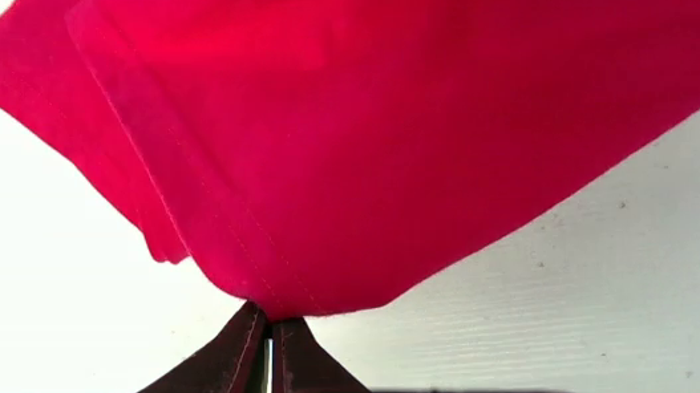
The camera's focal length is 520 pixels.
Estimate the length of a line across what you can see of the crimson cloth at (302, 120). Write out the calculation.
Physical span ≈ 29.2 cm
Endpoints: (20, 120), (680, 120)
Apparent span = 680 - 20 = 660 px
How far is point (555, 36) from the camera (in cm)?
17.9
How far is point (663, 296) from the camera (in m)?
0.219
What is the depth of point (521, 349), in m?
0.249
